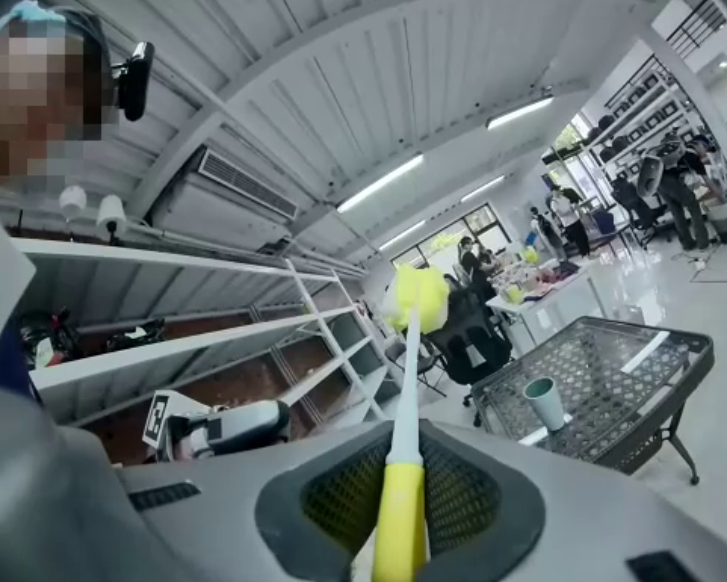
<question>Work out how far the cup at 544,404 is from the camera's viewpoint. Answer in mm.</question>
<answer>~368 millimetres</answer>
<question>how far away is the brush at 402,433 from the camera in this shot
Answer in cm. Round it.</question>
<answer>~9 centimetres</answer>
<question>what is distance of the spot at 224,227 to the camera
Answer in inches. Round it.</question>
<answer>~76 inches</answer>
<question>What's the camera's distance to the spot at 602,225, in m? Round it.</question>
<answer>~2.37 metres</answer>
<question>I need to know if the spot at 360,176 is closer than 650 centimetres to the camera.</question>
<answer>Yes</answer>
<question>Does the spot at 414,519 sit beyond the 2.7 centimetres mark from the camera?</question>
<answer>Yes</answer>
